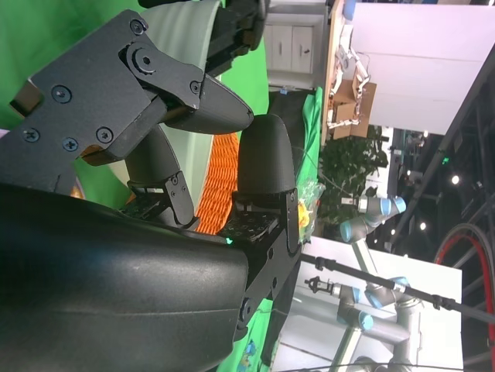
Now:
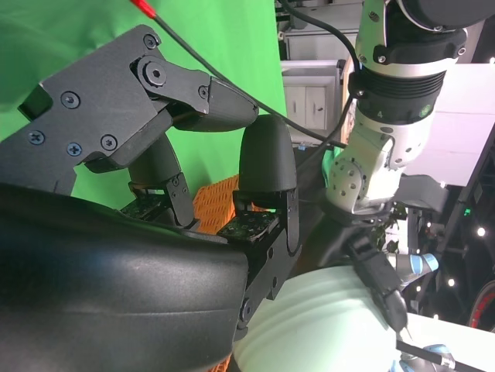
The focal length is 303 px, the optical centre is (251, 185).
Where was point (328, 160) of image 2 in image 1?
[309, 105]
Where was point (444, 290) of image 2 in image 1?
[416, 232]
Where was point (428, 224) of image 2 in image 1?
[408, 172]
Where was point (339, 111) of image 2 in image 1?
[325, 54]
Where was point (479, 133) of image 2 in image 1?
[464, 81]
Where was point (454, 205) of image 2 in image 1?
[434, 154]
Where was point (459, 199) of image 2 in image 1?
[439, 148]
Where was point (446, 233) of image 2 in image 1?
[424, 181]
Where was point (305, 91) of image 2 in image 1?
[292, 31]
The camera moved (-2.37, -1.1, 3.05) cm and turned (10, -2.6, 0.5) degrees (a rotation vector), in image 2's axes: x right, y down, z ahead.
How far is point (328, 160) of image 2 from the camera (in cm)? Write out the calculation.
Match in image 1: (309, 105)
Lens distortion: small
With the camera's turn undone = (309, 105) rotated by (-10, 2.6, -0.5) degrees = (321, 159)
Parallax in x = 321 - 328 = -7 px, too small to triangulate
Depth by eye ≈ 135.4 cm
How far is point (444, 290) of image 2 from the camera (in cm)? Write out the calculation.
Match in image 1: (416, 232)
Lens distortion: small
With the camera's turn undone = (416, 232) rotated by (-10, 2.6, -0.5) degrees = (443, 289)
Parallax in x = 443 - 444 = -1 px, too small to triangulate
Depth by eye ≈ 557.4 cm
